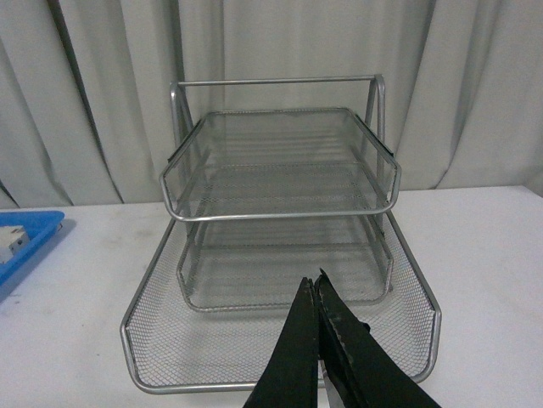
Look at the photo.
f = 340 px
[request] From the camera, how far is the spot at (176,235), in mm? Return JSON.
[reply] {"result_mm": 414}
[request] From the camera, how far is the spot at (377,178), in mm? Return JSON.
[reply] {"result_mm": 435}
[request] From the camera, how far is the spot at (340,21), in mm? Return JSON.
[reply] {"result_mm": 553}
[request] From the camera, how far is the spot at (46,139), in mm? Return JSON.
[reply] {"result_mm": 634}
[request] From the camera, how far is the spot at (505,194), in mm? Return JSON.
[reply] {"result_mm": 711}
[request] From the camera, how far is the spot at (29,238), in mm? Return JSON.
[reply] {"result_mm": 596}
